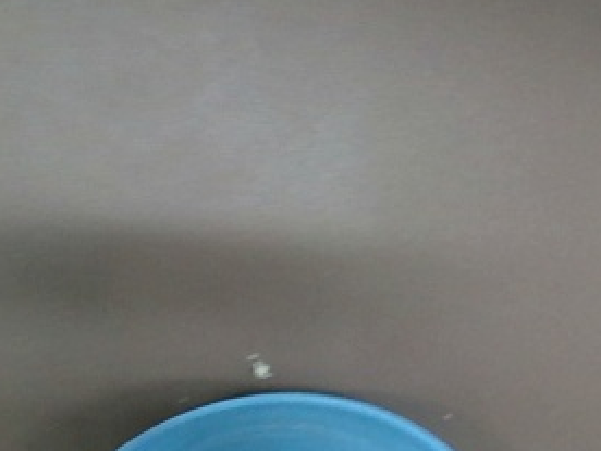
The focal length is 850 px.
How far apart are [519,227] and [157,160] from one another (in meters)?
0.150

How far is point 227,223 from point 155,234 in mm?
28

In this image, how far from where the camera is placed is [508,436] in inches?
13.89

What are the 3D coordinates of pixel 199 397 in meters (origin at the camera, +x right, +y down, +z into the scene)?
(-0.039, 0.068, 0.337)

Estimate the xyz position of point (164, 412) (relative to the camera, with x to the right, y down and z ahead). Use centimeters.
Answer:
(-5.3, 7.3, 33.6)

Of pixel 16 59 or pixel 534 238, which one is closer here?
pixel 16 59

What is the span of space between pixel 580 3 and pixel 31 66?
0.223 metres

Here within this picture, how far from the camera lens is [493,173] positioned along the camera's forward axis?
0.345 metres

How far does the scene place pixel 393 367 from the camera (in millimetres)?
345

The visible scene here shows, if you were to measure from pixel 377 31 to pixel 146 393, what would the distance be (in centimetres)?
17.0

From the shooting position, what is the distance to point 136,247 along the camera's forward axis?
331 mm

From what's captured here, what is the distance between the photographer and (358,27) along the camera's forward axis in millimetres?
336

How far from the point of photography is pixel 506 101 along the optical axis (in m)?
0.344

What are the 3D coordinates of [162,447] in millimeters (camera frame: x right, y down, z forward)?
(-51, 82, 317)

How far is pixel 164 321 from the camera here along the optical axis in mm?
334

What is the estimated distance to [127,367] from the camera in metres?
0.333

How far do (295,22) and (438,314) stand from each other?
0.432 ft

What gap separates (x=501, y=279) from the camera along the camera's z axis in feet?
1.144

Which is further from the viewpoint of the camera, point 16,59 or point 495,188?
point 495,188

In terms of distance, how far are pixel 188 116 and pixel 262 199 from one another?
0.043m
